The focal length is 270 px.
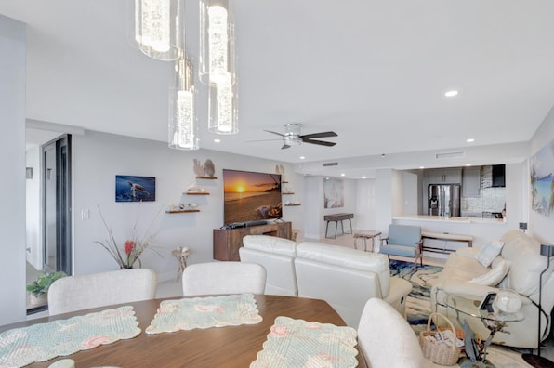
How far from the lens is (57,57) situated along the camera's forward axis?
1.77 metres

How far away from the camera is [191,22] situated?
1419 mm

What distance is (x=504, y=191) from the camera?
7.63 meters

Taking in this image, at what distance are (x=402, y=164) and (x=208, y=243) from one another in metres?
4.37

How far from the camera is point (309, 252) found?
2.66 metres

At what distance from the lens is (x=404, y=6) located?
51.3 inches

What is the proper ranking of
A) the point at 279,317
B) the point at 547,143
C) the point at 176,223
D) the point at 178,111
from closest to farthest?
the point at 279,317, the point at 178,111, the point at 547,143, the point at 176,223

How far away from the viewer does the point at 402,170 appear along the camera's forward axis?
7044mm

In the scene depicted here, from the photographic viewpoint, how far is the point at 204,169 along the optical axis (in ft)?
17.2

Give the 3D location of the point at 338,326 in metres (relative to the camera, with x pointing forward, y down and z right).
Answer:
(1.27, 0.66, 0.29)

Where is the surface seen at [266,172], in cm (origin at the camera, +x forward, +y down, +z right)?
(671, -30, -27)

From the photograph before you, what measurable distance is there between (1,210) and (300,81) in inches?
81.1

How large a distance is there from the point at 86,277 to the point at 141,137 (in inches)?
122

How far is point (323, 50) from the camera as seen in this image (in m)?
1.72

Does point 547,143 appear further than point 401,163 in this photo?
No

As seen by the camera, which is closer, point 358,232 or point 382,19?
point 382,19

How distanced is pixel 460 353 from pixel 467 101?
2.31 meters

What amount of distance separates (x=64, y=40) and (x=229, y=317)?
6.15ft

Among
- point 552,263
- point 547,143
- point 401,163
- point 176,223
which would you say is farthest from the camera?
point 401,163

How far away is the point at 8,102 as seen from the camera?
4.50 ft

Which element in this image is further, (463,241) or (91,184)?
(463,241)

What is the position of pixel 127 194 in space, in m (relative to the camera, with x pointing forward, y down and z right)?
(4.14, 0.16, -2.33)

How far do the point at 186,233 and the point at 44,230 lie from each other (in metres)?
2.39
